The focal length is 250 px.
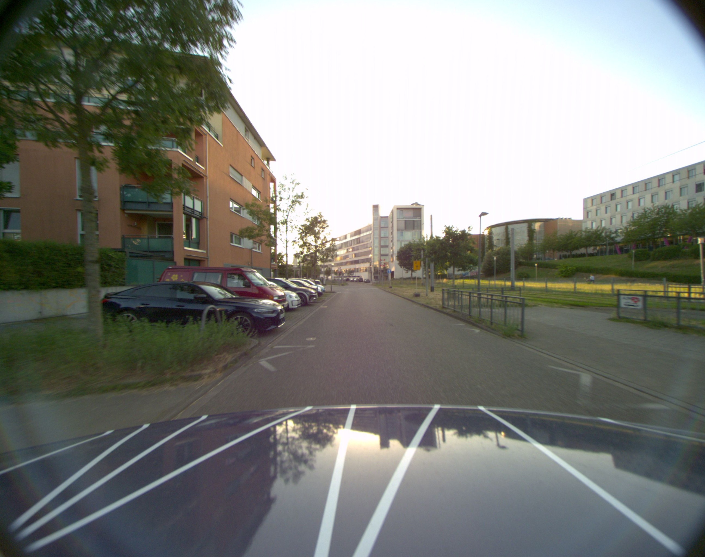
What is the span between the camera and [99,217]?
13532 millimetres

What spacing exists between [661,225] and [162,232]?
93.0 meters

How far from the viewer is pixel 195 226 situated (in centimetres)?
1650

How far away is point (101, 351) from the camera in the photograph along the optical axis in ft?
14.8

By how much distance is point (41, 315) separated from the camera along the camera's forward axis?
8.04 m

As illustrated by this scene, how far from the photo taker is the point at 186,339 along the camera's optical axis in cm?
501

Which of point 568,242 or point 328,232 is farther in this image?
point 568,242

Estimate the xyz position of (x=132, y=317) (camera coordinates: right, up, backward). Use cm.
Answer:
(-558, -92, -625)

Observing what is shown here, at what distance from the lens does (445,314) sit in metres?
10.9

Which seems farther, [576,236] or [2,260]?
[576,236]

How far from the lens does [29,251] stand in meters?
7.57

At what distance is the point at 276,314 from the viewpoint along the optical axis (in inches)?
273

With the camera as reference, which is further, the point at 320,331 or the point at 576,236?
the point at 576,236

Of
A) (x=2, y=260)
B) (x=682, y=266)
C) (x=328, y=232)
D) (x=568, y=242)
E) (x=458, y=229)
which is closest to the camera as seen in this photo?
(x=2, y=260)

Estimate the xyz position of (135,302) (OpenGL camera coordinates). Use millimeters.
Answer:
(-5615, -532, -6363)

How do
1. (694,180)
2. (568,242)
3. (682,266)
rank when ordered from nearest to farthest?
1. (682,266)
2. (694,180)
3. (568,242)

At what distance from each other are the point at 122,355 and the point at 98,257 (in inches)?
341

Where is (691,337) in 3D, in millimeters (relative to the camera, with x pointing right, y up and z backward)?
(8005, -1336, -5863)

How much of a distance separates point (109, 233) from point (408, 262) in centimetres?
5928

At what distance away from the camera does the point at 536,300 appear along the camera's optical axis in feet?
48.3

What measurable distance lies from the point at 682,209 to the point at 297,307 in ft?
262

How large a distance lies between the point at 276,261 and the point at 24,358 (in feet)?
95.6

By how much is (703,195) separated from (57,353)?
4029 inches
